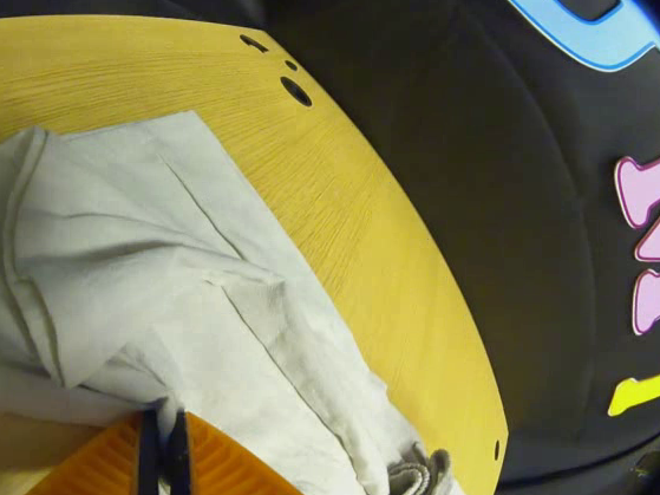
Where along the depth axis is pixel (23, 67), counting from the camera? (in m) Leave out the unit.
0.134
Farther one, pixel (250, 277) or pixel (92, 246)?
pixel (250, 277)
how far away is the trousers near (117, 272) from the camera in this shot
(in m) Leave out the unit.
0.127
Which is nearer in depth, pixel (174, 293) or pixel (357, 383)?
pixel (174, 293)
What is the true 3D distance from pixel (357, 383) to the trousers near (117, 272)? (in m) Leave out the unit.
0.161
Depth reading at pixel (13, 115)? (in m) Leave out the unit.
0.120
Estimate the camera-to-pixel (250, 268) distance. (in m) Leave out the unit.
0.191
